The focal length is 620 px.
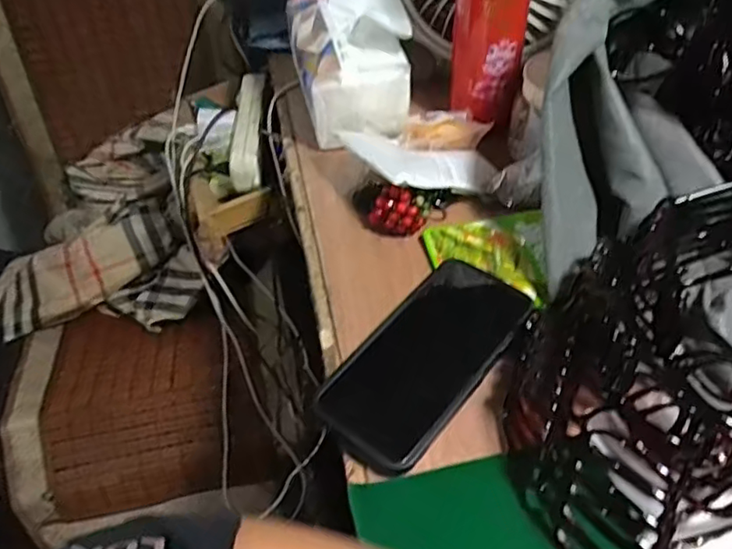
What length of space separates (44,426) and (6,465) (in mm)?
73

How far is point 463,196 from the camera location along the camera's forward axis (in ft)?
1.771

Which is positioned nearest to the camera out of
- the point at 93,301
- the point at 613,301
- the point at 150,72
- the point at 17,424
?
the point at 613,301

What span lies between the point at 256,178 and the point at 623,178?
39.0 centimetres

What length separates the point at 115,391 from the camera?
0.866 metres

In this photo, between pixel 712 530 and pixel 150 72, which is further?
pixel 150 72

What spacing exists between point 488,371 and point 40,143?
1004 millimetres

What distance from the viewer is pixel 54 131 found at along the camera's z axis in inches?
43.22

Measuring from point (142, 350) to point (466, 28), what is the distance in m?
0.671

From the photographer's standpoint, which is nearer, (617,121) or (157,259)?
(617,121)

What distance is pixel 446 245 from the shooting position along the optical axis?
0.501m

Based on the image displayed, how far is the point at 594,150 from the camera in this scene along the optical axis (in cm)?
47.5

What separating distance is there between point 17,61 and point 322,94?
2.732 ft

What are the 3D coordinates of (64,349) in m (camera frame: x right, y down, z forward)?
(-0.456, 0.114, 0.934)

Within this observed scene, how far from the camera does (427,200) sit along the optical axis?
504 mm

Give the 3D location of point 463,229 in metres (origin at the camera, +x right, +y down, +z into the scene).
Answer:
(0.081, -0.037, 0.512)

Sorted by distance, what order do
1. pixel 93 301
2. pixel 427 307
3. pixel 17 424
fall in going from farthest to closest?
pixel 93 301 > pixel 17 424 > pixel 427 307

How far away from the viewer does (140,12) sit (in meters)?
1.049

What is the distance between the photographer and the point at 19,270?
980mm

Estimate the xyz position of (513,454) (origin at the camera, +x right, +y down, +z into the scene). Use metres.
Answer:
(0.090, 0.110, 0.378)

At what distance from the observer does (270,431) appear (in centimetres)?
87.2

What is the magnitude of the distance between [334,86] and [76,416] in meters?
0.592

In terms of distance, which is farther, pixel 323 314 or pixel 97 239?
pixel 97 239
